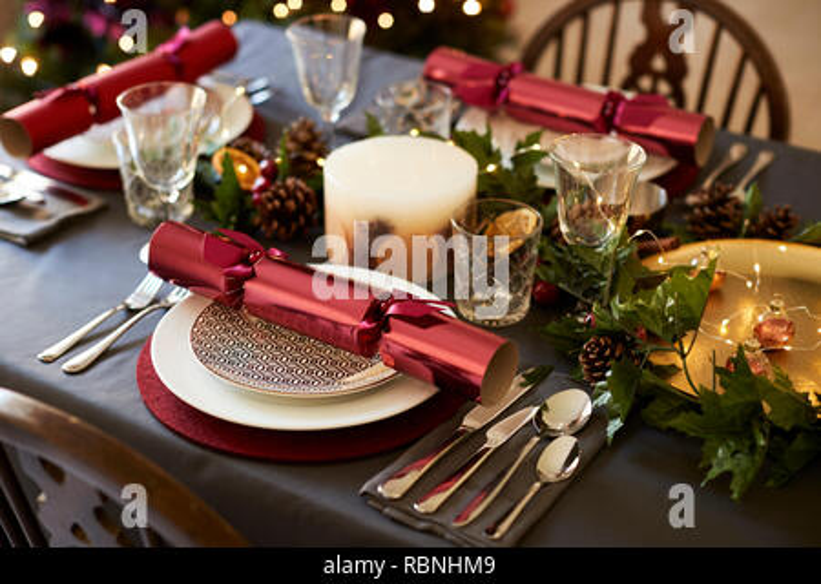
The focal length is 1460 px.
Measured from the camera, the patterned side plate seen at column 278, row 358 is 1.3 metres away.
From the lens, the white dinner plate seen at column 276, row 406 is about 1.3 metres away.
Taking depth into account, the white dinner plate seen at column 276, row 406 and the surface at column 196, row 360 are 0.1 metres apart.
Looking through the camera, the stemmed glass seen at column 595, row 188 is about 1.3 metres away.
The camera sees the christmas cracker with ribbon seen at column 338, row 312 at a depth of 1.3 metres.
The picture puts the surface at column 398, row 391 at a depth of 1.3 metres.
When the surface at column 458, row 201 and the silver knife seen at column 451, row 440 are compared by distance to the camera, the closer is the silver knife seen at column 451, row 440.
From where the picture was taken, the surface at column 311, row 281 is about 1.3 metres away.
